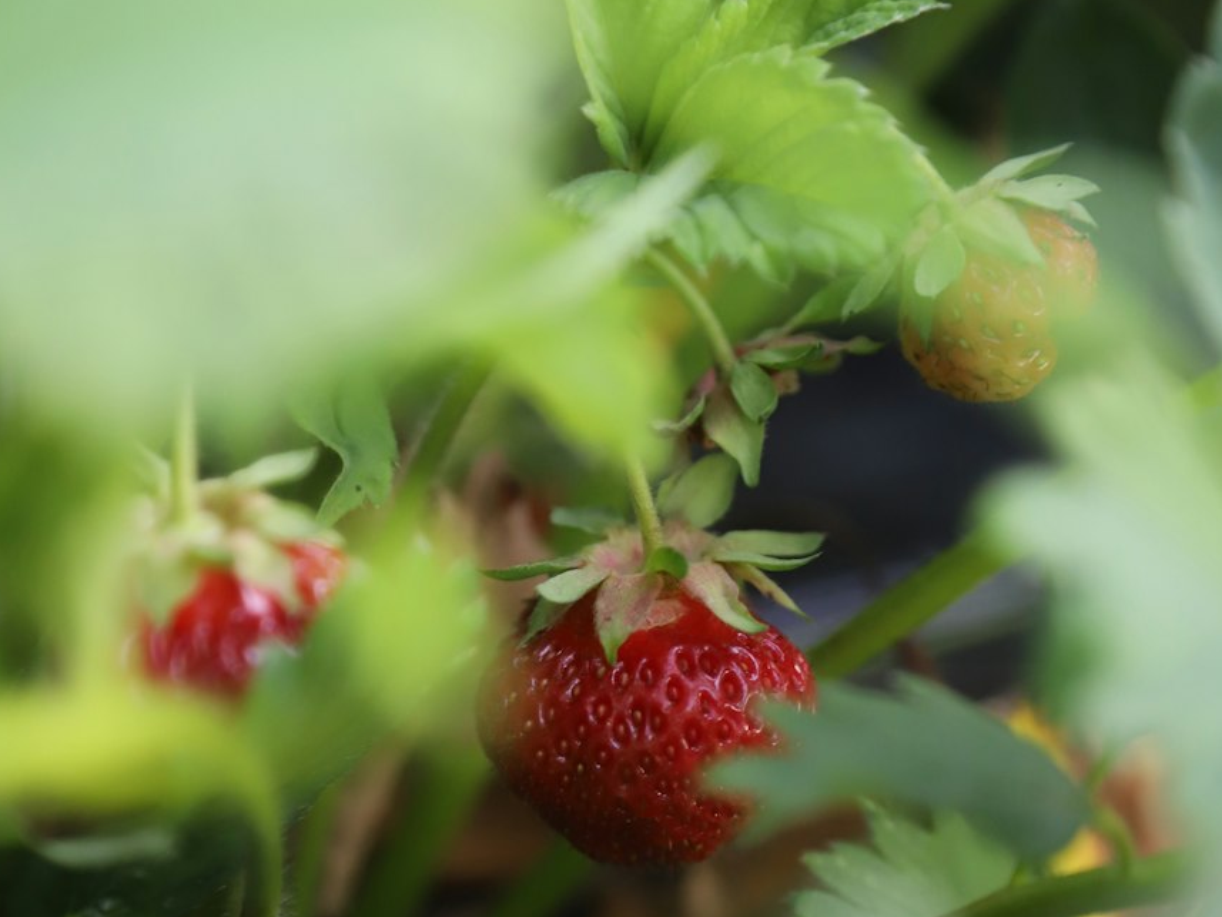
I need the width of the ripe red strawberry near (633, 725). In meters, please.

0.030m

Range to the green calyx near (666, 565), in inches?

10.7in

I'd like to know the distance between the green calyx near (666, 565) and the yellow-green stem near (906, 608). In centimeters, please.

4.0cm

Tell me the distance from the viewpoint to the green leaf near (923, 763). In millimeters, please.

224mm

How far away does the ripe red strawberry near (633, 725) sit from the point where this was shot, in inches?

10.7in

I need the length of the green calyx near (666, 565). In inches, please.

1.2in

